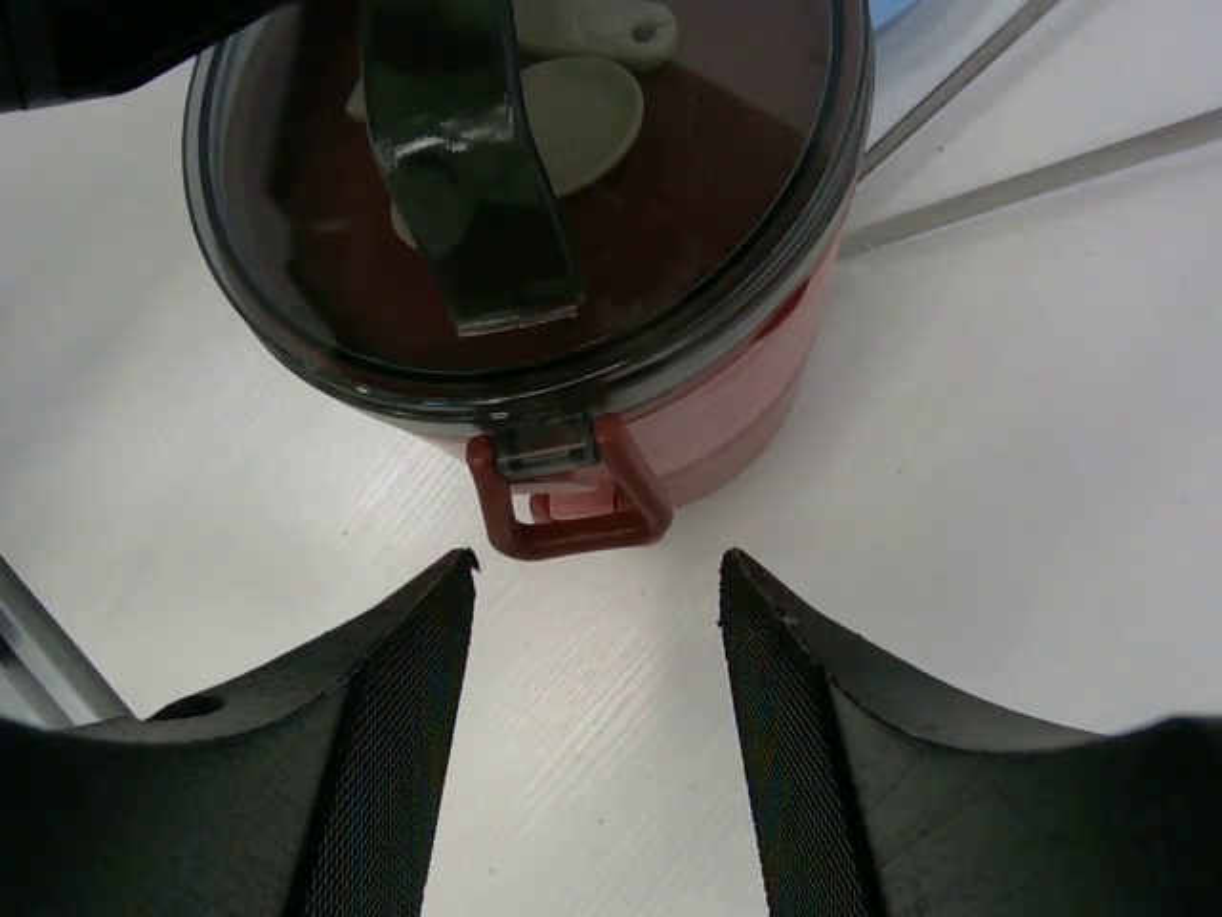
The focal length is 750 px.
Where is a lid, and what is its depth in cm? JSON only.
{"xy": [663, 234], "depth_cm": 13.9}
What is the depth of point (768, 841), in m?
0.111
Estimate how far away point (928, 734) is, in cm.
6.8
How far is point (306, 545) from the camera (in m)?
0.330
